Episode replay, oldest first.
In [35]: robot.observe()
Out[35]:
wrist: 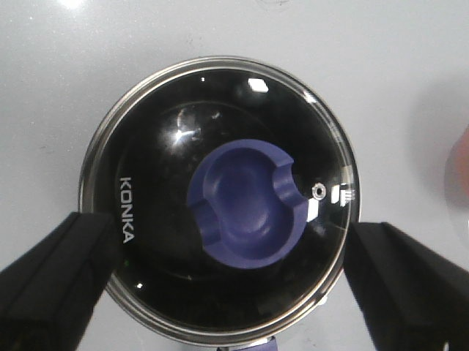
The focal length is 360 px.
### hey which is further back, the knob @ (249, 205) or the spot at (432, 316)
The knob @ (249, 205)

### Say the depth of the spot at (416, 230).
34.9cm

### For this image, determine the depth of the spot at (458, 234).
35.9cm

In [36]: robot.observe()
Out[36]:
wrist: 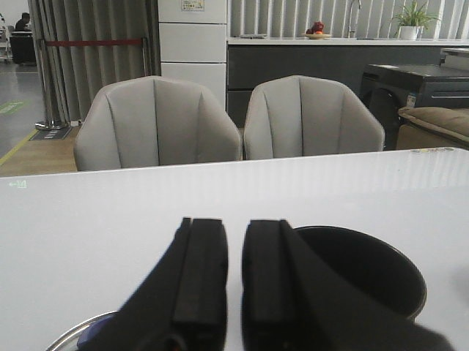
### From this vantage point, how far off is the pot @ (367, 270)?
43.8cm

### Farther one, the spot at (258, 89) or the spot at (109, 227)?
The spot at (258, 89)

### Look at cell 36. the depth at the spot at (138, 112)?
110.4cm

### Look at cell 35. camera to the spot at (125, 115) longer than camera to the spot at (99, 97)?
No

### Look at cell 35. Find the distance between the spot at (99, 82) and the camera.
29.4cm

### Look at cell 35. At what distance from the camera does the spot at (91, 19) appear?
29.5cm

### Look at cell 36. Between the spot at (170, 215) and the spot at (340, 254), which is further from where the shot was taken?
The spot at (170, 215)

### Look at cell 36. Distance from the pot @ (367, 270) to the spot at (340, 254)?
3.4cm

